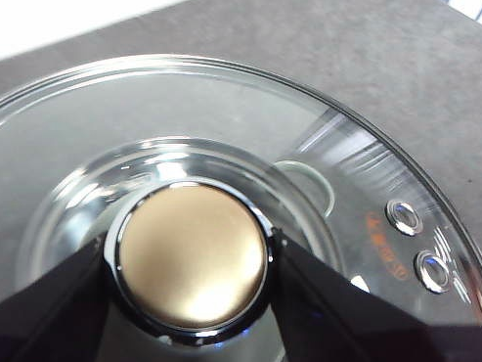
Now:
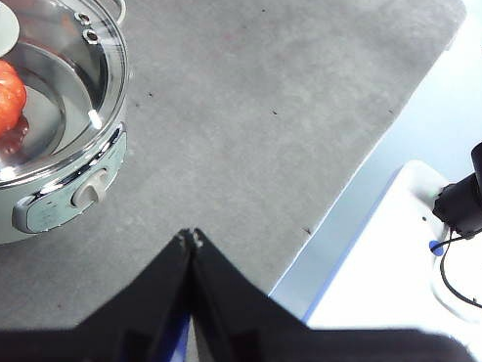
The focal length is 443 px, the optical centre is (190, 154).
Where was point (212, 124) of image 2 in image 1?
hidden
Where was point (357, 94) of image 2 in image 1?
out of view
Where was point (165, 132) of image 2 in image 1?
hidden
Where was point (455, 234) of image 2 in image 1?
out of view
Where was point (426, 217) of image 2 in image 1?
out of view
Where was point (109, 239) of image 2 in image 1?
out of view
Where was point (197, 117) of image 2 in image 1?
hidden
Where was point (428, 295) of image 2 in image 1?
out of view
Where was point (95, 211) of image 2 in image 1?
out of view
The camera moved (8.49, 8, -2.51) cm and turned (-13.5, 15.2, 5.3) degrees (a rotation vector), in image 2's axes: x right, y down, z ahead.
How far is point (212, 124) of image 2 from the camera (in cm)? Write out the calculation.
Match in image 1: hidden, so can't triangulate
Depth ≈ 55.2 cm
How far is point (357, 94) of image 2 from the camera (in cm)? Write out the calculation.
Match in image 1: out of view, so can't triangulate
Depth ≈ 63.3 cm
